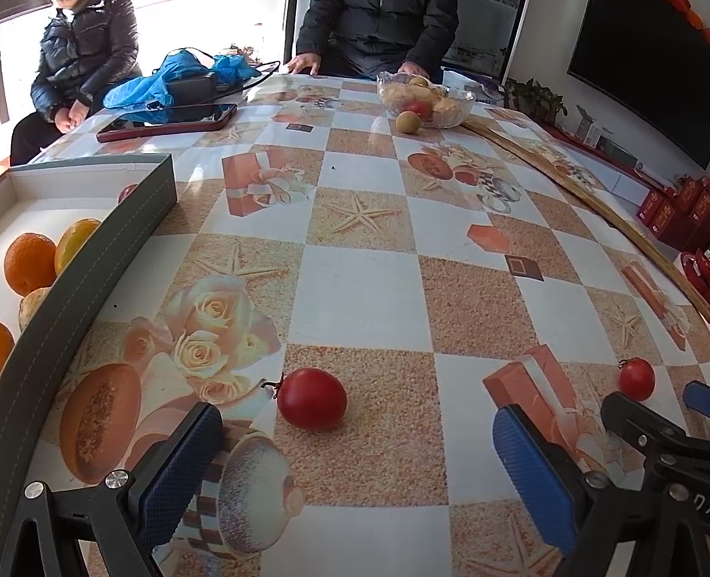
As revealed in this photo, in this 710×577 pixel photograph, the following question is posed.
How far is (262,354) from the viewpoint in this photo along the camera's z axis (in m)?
0.133

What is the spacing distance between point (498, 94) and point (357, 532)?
180.8 cm

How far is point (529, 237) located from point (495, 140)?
21.9 cm

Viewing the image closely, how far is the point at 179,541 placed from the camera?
3.00 inches

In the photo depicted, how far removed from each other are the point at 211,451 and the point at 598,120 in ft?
8.813

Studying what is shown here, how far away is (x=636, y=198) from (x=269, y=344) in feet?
9.517

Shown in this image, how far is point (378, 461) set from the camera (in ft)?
0.356

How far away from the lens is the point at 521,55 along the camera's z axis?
1.525 meters

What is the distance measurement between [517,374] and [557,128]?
7.691ft

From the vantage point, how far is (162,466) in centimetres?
6.8

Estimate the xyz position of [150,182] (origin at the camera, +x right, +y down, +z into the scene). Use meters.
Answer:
(-0.117, -0.063, 0.163)

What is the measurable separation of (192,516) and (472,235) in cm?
21.7

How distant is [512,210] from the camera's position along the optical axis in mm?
253

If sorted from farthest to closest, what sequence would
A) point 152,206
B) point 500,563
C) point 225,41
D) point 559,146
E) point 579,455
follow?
1. point 225,41
2. point 559,146
3. point 152,206
4. point 579,455
5. point 500,563

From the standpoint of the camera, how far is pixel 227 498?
0.091m

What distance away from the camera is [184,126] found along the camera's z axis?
0.287 meters

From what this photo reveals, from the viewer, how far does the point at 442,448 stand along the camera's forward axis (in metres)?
0.114

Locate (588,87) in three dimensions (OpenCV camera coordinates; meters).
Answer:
(1.531, -1.375, 1.569)

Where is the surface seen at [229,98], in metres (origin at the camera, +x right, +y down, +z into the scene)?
(-0.166, -0.257, 0.381)

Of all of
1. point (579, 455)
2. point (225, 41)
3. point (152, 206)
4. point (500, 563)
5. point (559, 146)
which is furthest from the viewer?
point (225, 41)

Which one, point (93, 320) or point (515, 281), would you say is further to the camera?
point (515, 281)

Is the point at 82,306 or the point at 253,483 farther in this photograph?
the point at 82,306

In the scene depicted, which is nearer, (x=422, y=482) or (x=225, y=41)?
(x=422, y=482)
